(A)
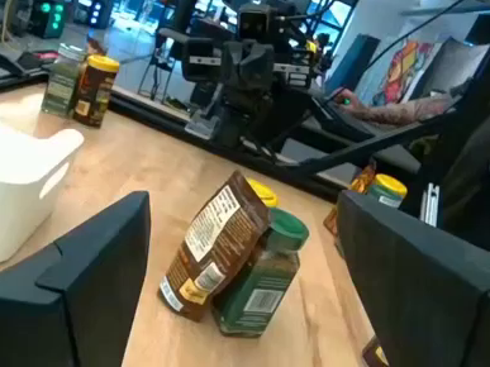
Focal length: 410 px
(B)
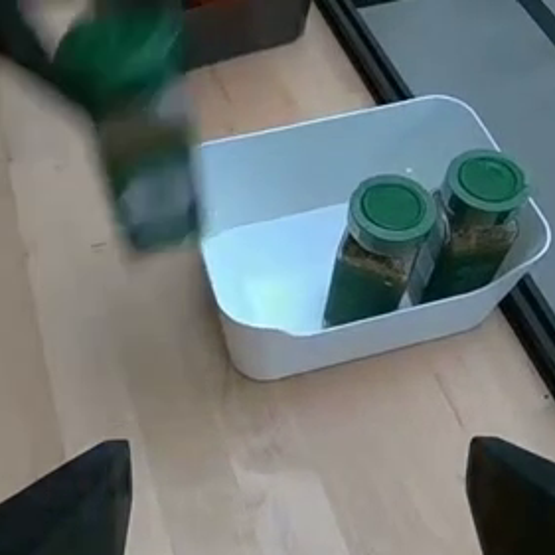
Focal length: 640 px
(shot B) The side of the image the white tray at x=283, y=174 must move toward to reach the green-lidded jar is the right.
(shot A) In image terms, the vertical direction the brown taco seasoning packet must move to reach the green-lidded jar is down.
